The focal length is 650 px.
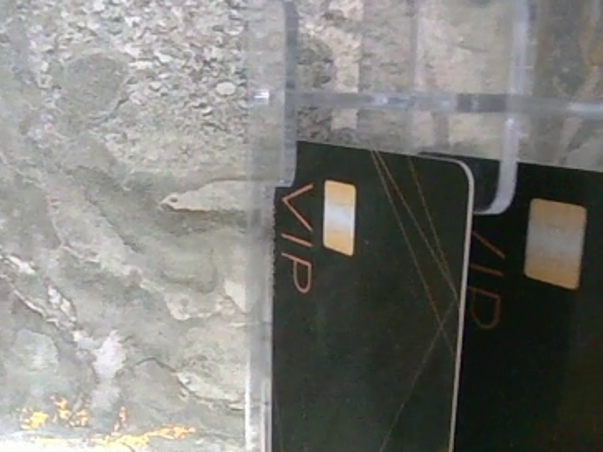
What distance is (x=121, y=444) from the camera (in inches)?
5.30

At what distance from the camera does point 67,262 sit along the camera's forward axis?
12.7 cm

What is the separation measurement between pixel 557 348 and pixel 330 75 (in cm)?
6.7

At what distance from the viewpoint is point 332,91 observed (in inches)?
4.88

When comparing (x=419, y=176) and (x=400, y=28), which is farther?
(x=400, y=28)

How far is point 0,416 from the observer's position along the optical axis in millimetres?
131

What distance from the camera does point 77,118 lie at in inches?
4.80

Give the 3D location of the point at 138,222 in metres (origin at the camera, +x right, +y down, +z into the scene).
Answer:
(-0.031, -0.001, 0.126)

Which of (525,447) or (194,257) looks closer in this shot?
(525,447)

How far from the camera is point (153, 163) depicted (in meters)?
0.124

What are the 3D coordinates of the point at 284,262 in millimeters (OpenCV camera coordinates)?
(-3, 6, 114)

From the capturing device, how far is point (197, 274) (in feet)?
0.423

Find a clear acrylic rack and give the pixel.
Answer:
(494,100)

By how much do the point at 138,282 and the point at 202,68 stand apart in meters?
0.043

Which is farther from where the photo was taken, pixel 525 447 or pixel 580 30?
pixel 580 30

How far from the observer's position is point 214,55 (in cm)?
12.1

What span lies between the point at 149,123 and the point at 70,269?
0.104 ft
